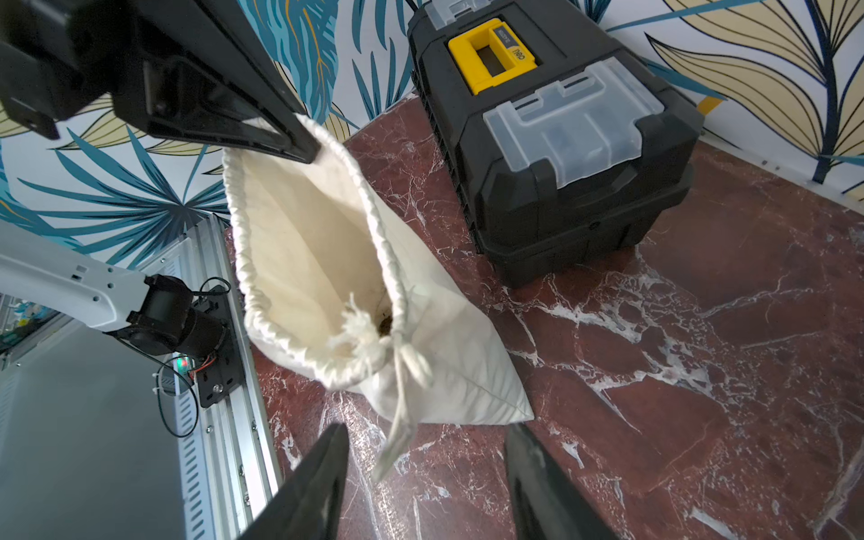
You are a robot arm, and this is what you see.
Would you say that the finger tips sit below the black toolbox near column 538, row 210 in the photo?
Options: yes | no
yes
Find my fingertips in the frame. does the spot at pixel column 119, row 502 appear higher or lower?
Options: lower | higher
lower
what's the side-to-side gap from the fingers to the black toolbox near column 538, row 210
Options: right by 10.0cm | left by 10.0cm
right by 10.0cm
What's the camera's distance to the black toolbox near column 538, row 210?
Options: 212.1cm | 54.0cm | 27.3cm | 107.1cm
27.3cm
